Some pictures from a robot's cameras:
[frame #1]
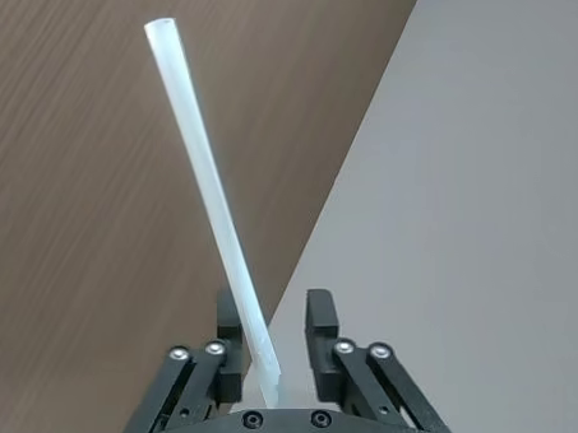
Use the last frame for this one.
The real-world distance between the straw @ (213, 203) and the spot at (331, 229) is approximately 0.680 m.
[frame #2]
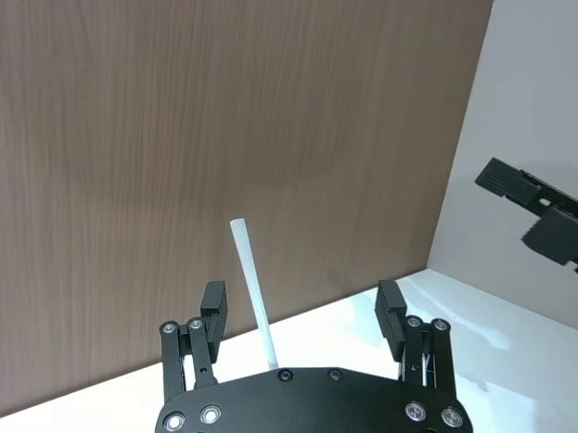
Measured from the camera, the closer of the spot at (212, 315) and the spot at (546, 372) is the spot at (212, 315).
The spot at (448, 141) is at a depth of 0.684 m.
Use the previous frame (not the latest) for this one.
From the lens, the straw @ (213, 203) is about 0.150 m away.
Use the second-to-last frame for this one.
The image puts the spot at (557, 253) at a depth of 0.709 m.
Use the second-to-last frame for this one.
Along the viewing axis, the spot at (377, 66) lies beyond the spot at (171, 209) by 0.351 m.
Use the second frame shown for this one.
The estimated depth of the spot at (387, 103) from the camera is 0.521 m.
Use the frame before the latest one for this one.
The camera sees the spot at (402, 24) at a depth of 0.880 m.
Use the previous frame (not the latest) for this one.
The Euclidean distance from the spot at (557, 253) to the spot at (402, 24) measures 0.456 m.
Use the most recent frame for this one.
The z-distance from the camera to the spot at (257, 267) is 0.447 m.
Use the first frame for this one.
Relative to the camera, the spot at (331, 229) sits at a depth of 0.824 m.
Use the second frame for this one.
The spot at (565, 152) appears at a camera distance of 0.598 m.
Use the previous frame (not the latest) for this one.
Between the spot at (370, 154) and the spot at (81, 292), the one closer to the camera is the spot at (81, 292).
